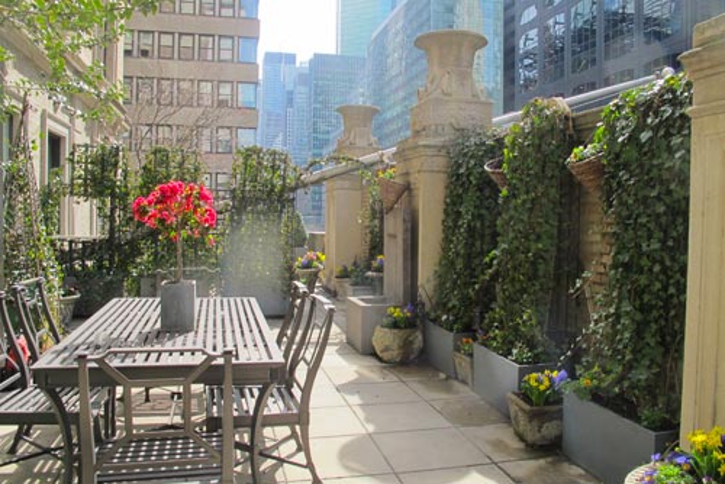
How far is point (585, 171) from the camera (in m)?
3.625
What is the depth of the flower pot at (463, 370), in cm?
518.0
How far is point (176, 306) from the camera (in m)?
3.537
